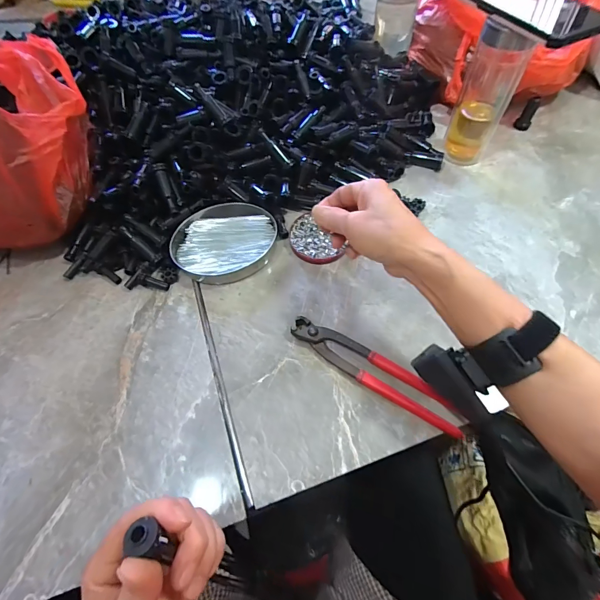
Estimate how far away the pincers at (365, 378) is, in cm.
36.7
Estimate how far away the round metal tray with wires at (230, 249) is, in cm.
45.7
